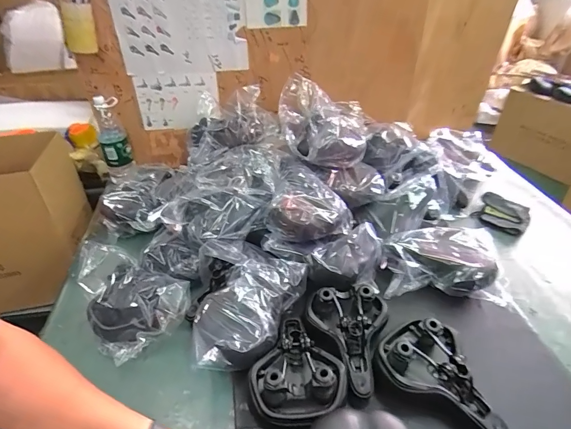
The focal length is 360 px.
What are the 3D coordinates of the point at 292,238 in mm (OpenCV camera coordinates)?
(16, 60, 891)

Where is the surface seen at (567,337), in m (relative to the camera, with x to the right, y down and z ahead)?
(0.649, 0.282, 0.818)

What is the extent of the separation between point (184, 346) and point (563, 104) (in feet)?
7.954

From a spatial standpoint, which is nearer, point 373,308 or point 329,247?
point 373,308

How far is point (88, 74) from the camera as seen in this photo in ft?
3.775

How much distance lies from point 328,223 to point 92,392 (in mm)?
580

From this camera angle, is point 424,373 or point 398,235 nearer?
point 424,373

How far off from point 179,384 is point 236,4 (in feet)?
3.551

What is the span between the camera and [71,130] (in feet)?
4.402

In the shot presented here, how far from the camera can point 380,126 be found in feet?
4.281

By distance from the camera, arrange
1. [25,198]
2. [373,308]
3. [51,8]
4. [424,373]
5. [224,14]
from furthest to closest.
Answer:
[51,8] > [224,14] > [25,198] > [373,308] > [424,373]

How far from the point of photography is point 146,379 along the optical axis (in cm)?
75.9

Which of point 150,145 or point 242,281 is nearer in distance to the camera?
point 242,281

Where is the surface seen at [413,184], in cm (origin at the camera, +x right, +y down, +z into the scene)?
(36.0, -8.5, 100.1)

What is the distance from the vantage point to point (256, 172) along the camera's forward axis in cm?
98.3

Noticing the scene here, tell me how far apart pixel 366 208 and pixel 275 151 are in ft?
1.012

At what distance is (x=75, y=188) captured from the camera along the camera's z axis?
1.317 metres

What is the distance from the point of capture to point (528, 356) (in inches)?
29.65

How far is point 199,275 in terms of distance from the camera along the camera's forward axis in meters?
0.881

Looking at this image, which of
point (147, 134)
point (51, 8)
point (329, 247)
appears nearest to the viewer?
point (329, 247)

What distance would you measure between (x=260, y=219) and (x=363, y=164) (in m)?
0.375

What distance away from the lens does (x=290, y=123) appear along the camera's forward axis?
1.026 meters

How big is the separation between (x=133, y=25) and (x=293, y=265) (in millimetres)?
910
